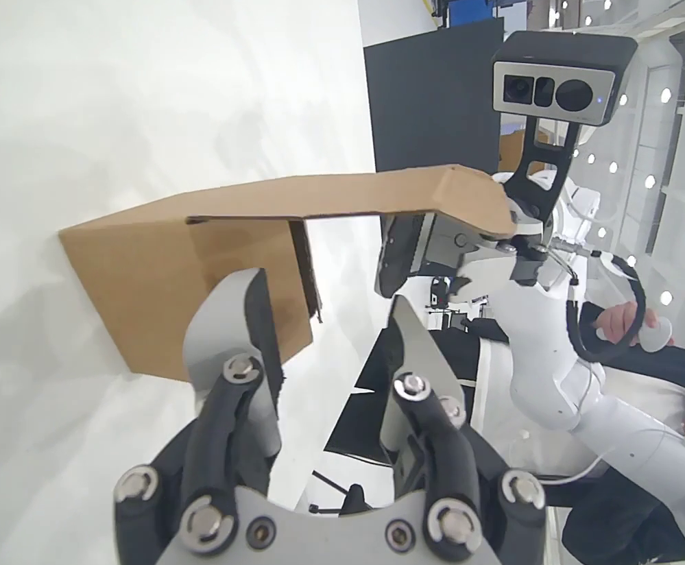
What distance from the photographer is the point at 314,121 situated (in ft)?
1.201

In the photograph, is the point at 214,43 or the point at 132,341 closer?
the point at 132,341

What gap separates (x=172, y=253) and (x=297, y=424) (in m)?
0.276

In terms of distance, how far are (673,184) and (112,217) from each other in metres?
7.480

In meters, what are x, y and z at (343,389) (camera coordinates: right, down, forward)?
(0.002, 0.153, 0.462)

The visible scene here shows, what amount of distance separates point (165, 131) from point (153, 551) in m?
0.209

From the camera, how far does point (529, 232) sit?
0.200m

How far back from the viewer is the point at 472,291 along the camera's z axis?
0.187 metres

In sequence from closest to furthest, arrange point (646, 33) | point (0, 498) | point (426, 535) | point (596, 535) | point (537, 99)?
1. point (426, 535)
2. point (0, 498)
3. point (537, 99)
4. point (596, 535)
5. point (646, 33)

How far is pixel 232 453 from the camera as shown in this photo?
0.220 feet

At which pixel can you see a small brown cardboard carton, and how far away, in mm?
(177, 269), 122 mm

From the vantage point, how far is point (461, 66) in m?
0.937

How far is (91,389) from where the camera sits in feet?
0.492

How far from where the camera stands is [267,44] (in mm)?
284

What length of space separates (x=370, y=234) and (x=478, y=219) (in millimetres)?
452

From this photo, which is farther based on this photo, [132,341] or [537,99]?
[537,99]

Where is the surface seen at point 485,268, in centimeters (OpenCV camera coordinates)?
(7.7, -0.7, 17.9)

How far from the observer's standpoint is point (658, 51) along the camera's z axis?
17.059ft
